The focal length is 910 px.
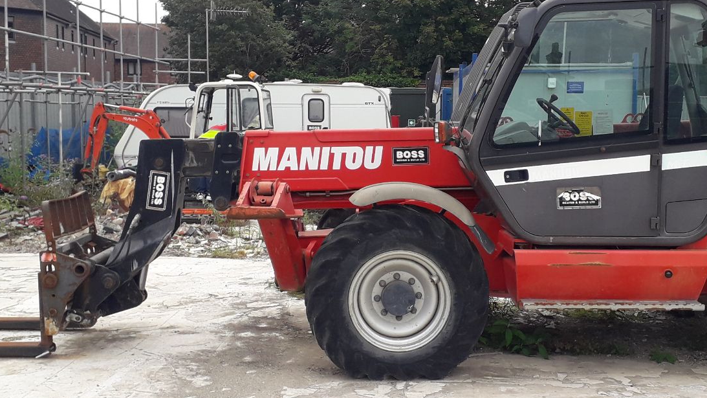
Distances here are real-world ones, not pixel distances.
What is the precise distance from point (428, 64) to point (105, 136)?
21.8 meters

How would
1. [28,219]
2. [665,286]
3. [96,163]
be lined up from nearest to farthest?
[665,286] → [28,219] → [96,163]

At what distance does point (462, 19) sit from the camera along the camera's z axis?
37.4 m

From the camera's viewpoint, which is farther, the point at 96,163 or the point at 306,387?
the point at 96,163

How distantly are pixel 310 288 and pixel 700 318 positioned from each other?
146 inches

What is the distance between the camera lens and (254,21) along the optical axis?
137 feet

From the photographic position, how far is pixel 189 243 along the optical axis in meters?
12.3

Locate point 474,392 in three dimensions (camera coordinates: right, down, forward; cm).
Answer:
(76, 122, 569)

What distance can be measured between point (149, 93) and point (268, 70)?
21.8m

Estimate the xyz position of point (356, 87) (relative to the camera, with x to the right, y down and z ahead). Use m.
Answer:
(0.06, -2.28, 18.59)

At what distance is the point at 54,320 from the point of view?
255 inches

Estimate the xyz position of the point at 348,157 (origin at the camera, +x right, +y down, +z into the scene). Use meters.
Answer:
(-0.03, -0.29, 6.41)

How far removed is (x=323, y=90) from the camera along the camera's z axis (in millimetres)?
18253

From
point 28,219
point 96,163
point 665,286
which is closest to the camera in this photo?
point 665,286

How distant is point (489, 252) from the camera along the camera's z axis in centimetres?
588

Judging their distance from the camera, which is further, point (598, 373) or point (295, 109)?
point (295, 109)

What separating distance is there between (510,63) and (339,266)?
1.71 meters

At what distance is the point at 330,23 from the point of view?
1735 inches

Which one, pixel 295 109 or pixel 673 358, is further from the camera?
pixel 295 109

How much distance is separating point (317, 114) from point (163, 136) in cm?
349

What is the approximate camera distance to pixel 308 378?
6040mm

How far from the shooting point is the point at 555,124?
585 centimetres

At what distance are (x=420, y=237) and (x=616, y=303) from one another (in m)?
1.36
